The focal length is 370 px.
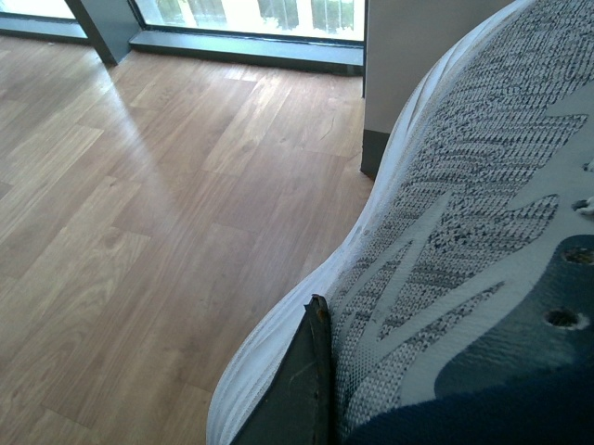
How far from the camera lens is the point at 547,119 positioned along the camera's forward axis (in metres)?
0.089

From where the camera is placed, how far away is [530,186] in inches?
3.03

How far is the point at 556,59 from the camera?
0.333 feet

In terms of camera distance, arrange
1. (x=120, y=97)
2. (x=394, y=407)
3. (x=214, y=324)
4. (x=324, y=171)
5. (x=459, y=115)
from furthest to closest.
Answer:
(x=120, y=97), (x=324, y=171), (x=214, y=324), (x=459, y=115), (x=394, y=407)

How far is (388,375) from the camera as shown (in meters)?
0.067

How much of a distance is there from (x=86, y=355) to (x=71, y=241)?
0.938 feet

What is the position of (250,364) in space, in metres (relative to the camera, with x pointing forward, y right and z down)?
(0.124, -0.016, 0.046)

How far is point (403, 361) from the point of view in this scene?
0.214 feet

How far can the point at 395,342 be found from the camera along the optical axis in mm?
69

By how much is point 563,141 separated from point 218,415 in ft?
0.419

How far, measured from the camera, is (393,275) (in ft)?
0.268

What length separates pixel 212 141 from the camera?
952 millimetres

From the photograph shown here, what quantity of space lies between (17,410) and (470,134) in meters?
0.793

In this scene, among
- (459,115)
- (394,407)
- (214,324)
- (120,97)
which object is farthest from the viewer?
(120,97)

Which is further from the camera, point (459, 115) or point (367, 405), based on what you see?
point (459, 115)

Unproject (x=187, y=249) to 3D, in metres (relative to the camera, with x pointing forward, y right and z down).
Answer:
(0.749, -0.223, 0.046)

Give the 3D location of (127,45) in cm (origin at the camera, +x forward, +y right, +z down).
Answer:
(129.6, -59.9, -64.0)

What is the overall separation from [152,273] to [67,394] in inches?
9.50

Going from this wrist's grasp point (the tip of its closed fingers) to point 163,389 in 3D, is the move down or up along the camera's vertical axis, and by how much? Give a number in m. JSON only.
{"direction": "down", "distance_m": 0.242}

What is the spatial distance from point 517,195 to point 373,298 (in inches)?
1.47

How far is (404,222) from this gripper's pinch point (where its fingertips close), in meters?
0.030

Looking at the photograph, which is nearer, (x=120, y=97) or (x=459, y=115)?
(x=459, y=115)

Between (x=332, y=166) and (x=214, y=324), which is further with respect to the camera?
(x=332, y=166)

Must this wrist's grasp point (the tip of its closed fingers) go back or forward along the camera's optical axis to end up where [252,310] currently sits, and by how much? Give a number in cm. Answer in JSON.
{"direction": "forward", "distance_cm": 54.6}

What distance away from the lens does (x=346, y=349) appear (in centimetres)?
7.7

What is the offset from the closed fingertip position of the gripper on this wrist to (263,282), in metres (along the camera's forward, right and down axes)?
(0.575, -0.071, 0.079)

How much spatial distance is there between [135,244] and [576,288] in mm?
820
